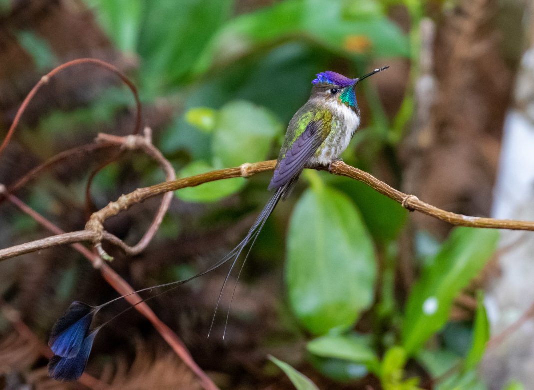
Question: Between the hummingbird and the green leaf @ x=328, y=262, which is further from where the shot was taken?
[A] the hummingbird
[B] the green leaf
Answer: [B] the green leaf

Question: Tell me how wide the green leaf @ x=328, y=262 is.
[A] 0.07 meters
[B] 0.05 meters
Answer: [B] 0.05 meters

Question: Not the pixel distance, the real one: how far is the green leaf @ x=328, y=262 from the hummingbird @ x=294, y=157?
[A] 0.11 meters
[B] 0.18 meters
Answer: [B] 0.18 meters

Question: Which is the longer object end to end, the green leaf @ x=328, y=262 or the hummingbird?
[A] the green leaf
[B] the hummingbird
Answer: [B] the hummingbird

